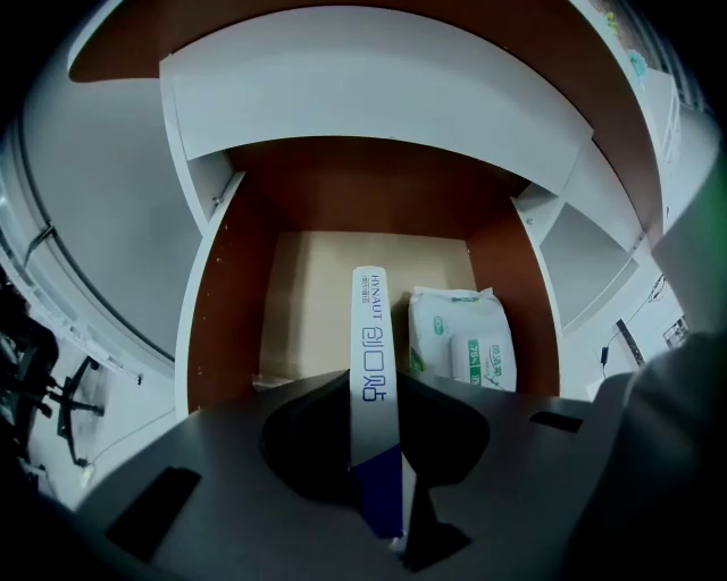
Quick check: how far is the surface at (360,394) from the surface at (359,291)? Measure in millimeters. 58 millimeters
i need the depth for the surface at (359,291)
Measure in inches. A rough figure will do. 4 inches
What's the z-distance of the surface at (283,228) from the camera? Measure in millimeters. 203 millimeters
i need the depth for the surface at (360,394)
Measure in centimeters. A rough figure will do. 8 centimeters
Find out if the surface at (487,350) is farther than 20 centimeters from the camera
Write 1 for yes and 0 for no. 0
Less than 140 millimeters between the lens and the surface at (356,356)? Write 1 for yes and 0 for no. 1
